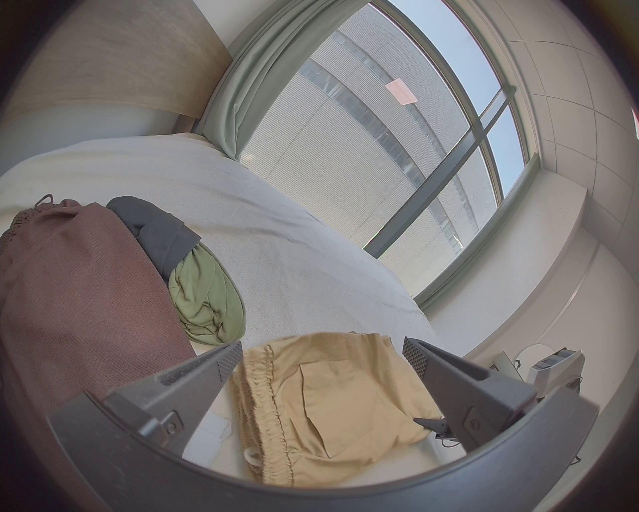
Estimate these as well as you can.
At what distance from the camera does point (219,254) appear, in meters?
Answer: about 0.294 meters
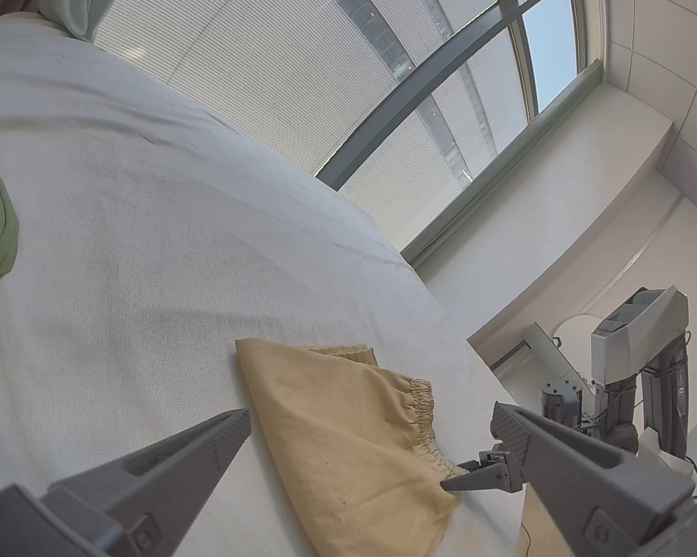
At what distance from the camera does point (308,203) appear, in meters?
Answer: about 0.814 meters
